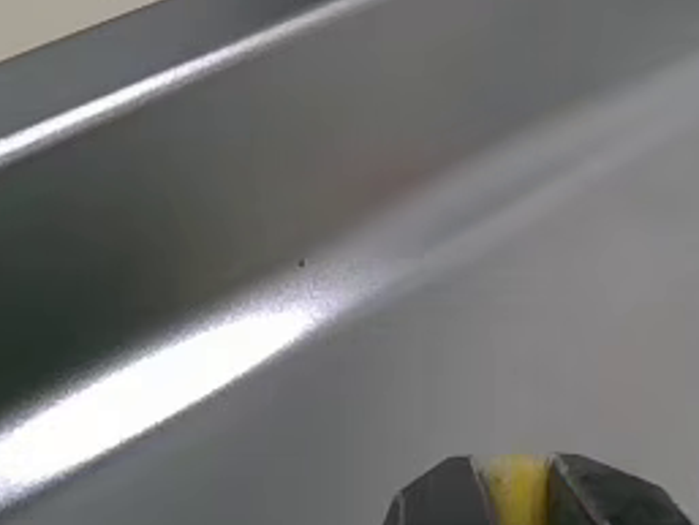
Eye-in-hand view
If I drew a straight line from the surface at (x=463, y=496) to the surface at (x=164, y=311), how long would it be?
a. 4 cm
b. 6 cm
Answer: a
Looking at this photo, what's the depth of the surface at (x=692, y=50)?
a. 6 cm
b. 14 cm
c. 9 cm
Answer: b
Give me the depth of the surface at (x=550, y=442).
a. 11 cm
b. 19 cm
Answer: a
If I'm looking through this camera, how far away is the surface at (x=66, y=104)?
a. 15 cm
b. 7 cm
c. 5 cm
d. 10 cm
Answer: d
How far is the surface at (x=692, y=50) located from the surface at (x=66, y=104)?
a. 12 cm
b. 17 cm
c. 8 cm
d. 24 cm
Answer: c
